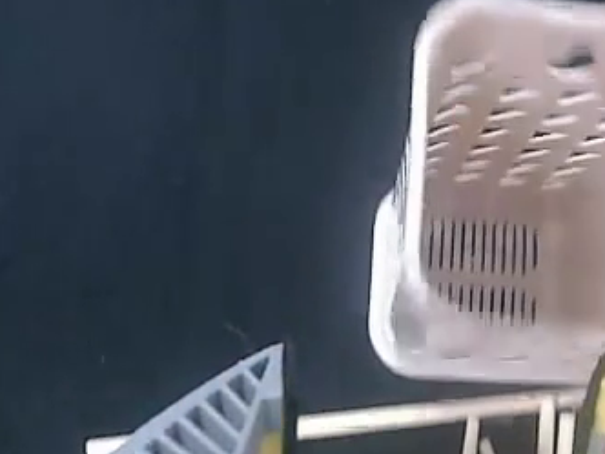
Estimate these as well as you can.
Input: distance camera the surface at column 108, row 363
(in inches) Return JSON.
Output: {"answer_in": 12.2}
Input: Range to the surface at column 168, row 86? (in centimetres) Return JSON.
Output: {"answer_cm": 33.6}
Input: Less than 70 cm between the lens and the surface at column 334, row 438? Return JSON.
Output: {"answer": true}
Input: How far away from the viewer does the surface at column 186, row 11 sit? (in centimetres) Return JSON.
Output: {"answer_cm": 34.3}
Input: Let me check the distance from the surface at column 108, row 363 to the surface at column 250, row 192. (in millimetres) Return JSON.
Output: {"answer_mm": 82}
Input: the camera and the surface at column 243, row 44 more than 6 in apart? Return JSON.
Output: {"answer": true}
